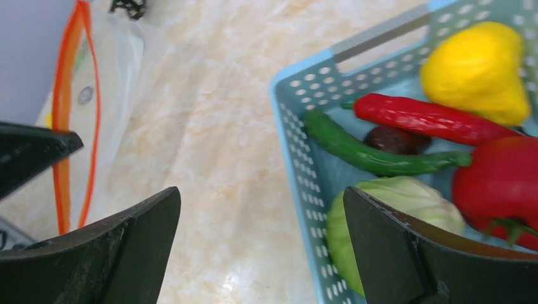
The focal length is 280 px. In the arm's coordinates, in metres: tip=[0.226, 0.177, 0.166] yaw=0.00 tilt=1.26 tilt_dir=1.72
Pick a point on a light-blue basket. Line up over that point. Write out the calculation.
Light-blue basket: pixel (291, 145)
Where the gripper would land: (302, 211)
Offset right in the picture ≈ -0.010 m
Offset up in the picture ≈ 0.059 m
Picture right, in the arm's axes = (cos(yaw), sin(yaw)) = (cos(0.00), sin(0.00)) = (1.000, 0.000)
Picture up, in the arm's axes = (-sin(yaw), cos(yaw)) = (0.000, 1.000)
Move = offset right · picture right + offset up · picture up = -0.010 · (1.000, 0.000) + 0.059 · (0.000, 1.000) = (-0.010, 0.059) m
New position = tip + move = (0.226, 0.177) + (-0.010, 0.059) = (0.216, 0.236) m
Distance to move = √((-0.010)² + 0.059²) = 0.060 m
Lined up before the move (within 0.02 m)? 0.060 ≥ 0.02, so no
